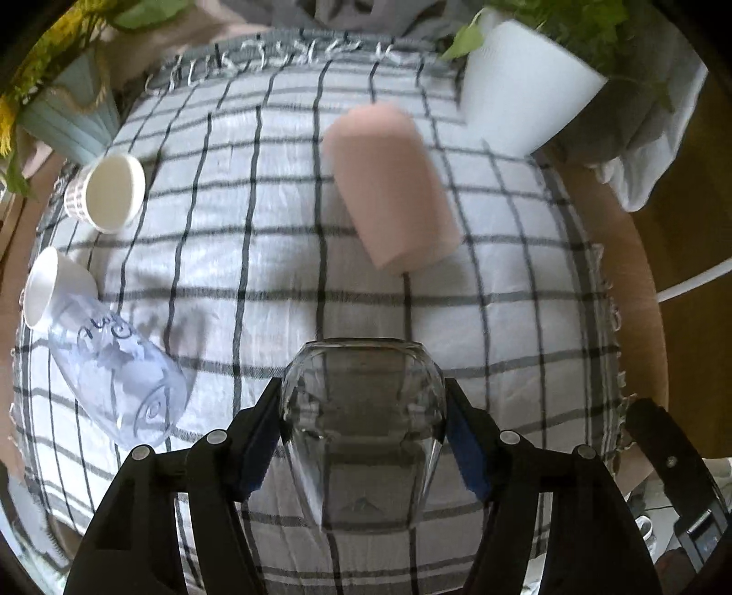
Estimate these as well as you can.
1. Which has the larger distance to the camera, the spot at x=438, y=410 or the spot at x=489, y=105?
spot at x=489, y=105
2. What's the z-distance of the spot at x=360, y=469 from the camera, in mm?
95
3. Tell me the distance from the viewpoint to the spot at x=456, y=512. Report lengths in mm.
161
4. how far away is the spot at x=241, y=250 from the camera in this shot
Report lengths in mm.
196
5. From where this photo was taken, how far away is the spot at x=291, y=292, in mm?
192
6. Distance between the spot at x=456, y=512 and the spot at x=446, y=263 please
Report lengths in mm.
193
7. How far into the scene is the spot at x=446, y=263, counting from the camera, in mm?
209
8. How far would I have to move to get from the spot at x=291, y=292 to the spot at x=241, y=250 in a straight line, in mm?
54
